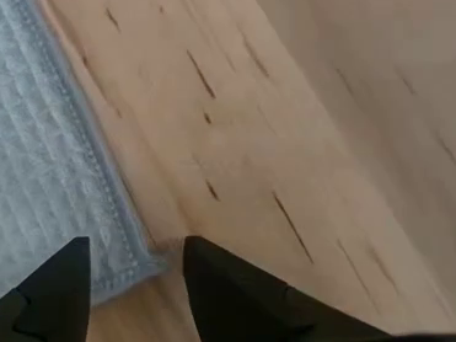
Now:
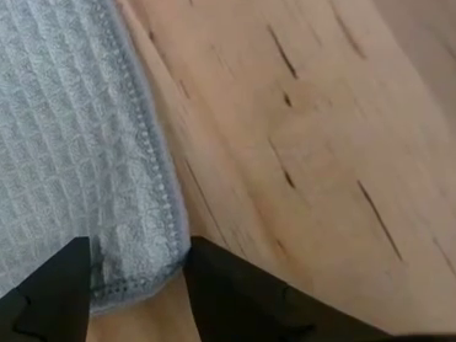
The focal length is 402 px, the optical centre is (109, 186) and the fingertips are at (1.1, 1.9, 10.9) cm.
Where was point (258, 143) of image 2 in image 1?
[184, 159]
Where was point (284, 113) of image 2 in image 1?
[205, 130]
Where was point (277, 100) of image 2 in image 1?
[198, 119]
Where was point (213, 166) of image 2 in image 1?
[144, 181]
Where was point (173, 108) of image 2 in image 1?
[109, 129]
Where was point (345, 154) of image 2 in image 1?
[259, 165]
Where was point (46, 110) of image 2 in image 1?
out of view
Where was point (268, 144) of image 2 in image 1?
[193, 160]
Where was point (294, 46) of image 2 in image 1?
[211, 69]
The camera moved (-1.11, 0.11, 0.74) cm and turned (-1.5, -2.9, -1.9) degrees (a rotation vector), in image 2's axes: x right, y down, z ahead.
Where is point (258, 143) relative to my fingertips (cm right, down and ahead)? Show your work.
Same point in image 1: (184, 159)
Lens distortion: small
Corrected for the turn = (184, 159) rotated by (1.5, 2.9, 1.9) degrees = (206, 151)
Parallax in x = 206 − 258 = -52 px
Pixels from centre = 206 − 109 = 97 px
Depth = (focal length × move right − pixels from centre × move ahead) / parallax = (402 × (-1.11) − 97 × 0.74) / (-52) = (-446.22 − 71.78) / (-52) = -518 / (-52) = 10.0 cm
Right of the camera = (x − centre x) × depth / focal length = (258 − 109) × 10.0 / 402 = 3.7 cm
Down from the camera = (y − centre y) × depth / focal length = (143 − 186) × 10.0 / 402 = -1.1 cm
From the fingertips = (right, down, depth) − fingertips = (3.7, -1.1, 10.0) − (1.1, 1.9, 10.9) = (2.6, -3.0, -0.9) cm
Between the fingers? no
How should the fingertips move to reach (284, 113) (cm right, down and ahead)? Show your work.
Same point in image 1: (205, 130)
Lens distortion: small
Corrected for the turn = (205, 130) rotated by (1.5, 2.9, 1.9) degrees = (229, 122)
Parallax in x = 229 − 284 = -55 px
Pixels from centre = 229 − 109 = 120 px
Depth = (focal length × move right − pixels from centre × move ahead) / parallax = (402 × (-1.11) − 120 × 0.74) / (-55) = (-446.22 − 88.8) / (-55) = -535.02 / (-55) = 9.7 cm
Right of the camera = (x − centre x) × depth / focal length = (284 − 109) × 9.7 / 402 = 4.2 cm
Down from the camera = (y − centre y) × depth / focal length = (113 − 186) × 9.7 / 402 = -1.8 cm
From the fingertips = (right, down, depth) − fingertips = (4.2, -1.8, 9.7) − (1.1, 1.9, 10.9) = (3.1, -3.7, -1.2) cm
Between the fingers? no
